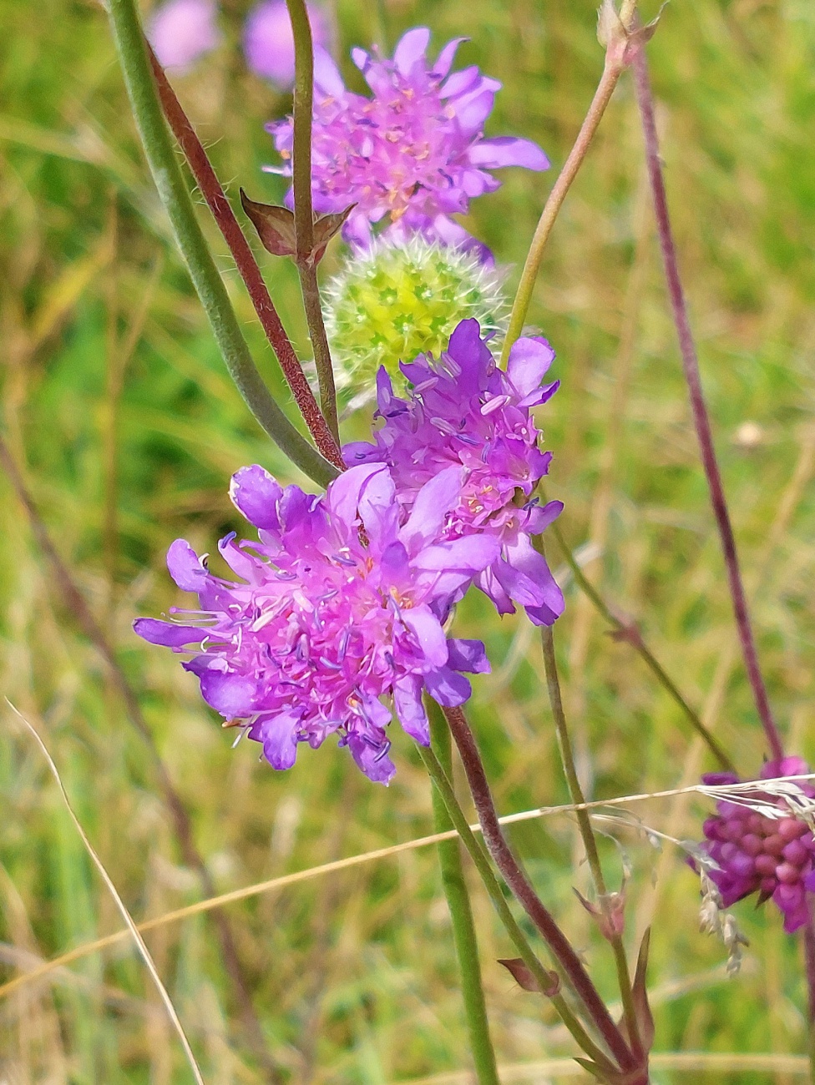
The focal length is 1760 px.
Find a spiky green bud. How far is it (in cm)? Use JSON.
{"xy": [404, 306], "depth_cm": 18.2}
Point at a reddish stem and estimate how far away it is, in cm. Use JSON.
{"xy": [699, 401], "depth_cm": 20.1}
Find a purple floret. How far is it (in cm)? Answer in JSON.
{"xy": [330, 613], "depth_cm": 15.6}
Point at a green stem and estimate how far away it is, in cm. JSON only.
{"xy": [586, 834], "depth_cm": 17.4}
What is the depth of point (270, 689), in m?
0.15
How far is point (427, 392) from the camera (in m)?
0.16
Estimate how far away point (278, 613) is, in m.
0.16
